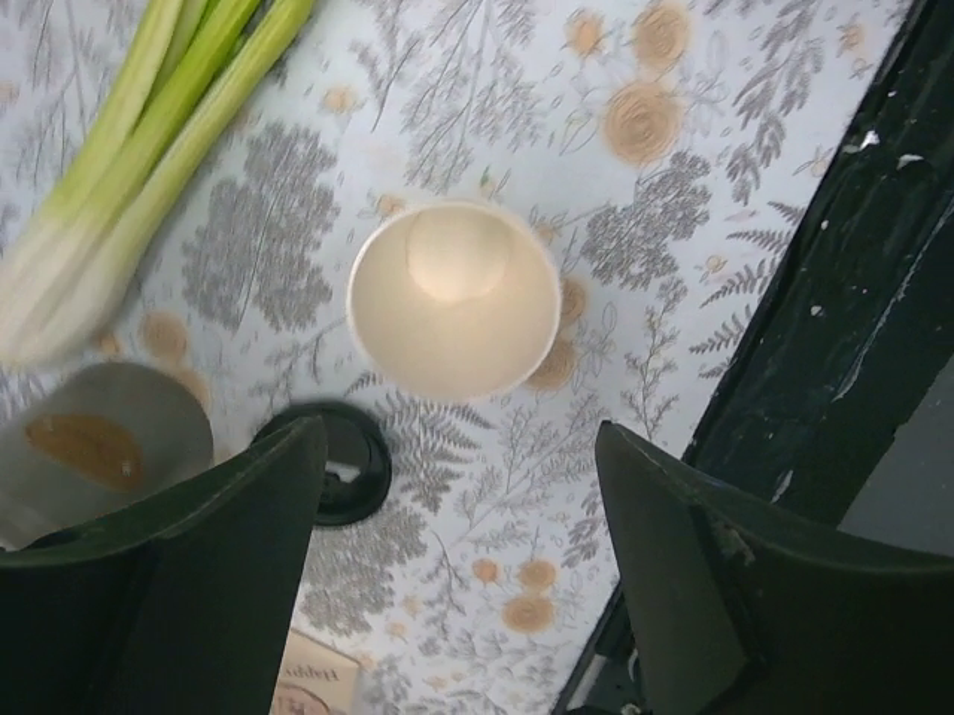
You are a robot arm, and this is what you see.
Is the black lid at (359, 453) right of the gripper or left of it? left
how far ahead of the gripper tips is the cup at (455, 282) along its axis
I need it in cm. 17.7
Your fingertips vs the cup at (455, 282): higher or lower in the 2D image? lower
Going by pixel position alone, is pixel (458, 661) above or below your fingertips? below
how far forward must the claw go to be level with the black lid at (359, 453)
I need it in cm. 11.7
